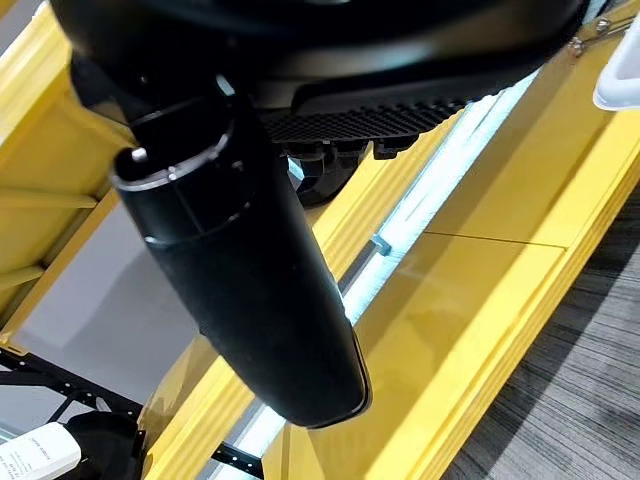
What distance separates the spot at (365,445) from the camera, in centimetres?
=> roughly 55.8cm
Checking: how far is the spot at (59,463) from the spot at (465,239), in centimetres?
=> roughly 80.6cm
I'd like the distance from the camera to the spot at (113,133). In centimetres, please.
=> roughly 54.2cm
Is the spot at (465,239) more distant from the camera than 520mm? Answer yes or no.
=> yes
